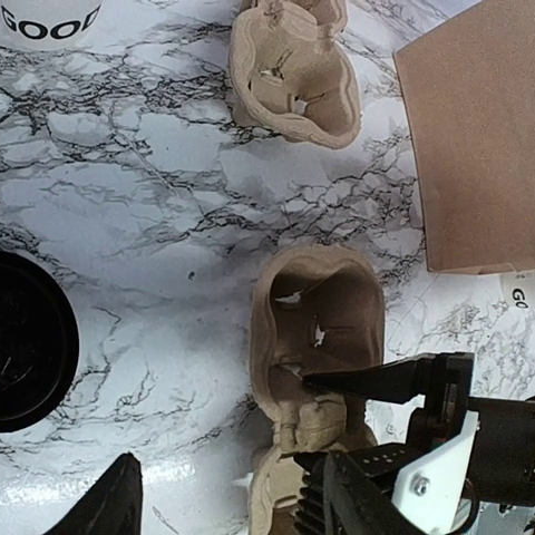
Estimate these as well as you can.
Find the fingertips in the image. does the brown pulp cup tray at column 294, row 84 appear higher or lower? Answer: In the image, the brown pulp cup tray at column 294, row 84 appears higher than the fingertips.
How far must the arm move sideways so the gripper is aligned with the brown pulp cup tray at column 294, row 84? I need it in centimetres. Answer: The off-center distance of the brown pulp cup tray at column 294, row 84 from the gripper centerline is 5.1 centimeters right.
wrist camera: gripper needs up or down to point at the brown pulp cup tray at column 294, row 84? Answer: To point straight at the brown pulp cup tray at column 294, row 84, the robot's hand shifts in its camera picture up.
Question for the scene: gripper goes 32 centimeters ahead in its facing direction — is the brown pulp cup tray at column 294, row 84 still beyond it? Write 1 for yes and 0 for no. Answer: 0
